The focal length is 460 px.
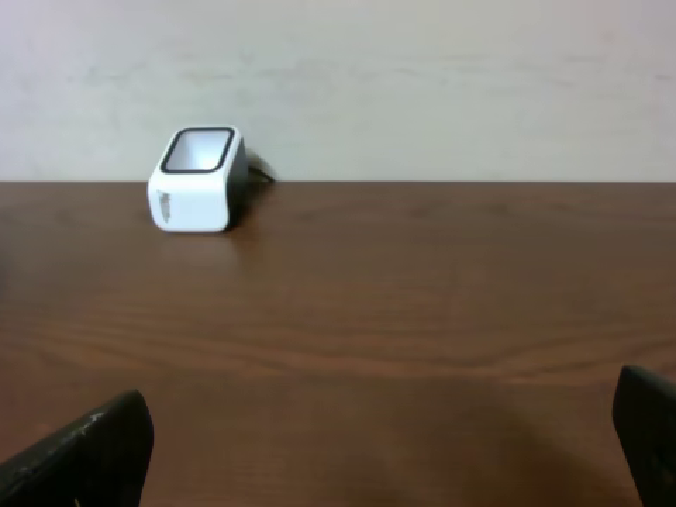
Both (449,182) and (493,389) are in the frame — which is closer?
(493,389)

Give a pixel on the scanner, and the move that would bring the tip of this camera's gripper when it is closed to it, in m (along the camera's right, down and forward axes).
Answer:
(200, 179), offset (-0.150, -0.113, 0.398)

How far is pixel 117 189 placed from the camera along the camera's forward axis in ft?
2.118

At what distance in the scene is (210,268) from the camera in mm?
459

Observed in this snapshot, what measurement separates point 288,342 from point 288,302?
0.052 m

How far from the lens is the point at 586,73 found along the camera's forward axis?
0.507 metres

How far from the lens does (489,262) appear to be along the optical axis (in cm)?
43.2

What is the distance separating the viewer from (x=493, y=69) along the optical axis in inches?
20.52

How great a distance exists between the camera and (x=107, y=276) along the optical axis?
0.459 m

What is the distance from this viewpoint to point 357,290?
1.343 ft

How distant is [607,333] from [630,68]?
1.118 feet

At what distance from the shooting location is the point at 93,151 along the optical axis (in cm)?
65.6

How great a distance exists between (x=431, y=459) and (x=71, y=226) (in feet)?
1.633

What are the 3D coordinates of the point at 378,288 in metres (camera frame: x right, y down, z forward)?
(0.037, 0.031, 0.411)

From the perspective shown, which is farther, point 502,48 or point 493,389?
point 502,48

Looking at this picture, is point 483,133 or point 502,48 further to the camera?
point 483,133

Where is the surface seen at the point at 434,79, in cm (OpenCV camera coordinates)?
(11.6, -20.8, 53.7)

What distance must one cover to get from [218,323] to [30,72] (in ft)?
1.558
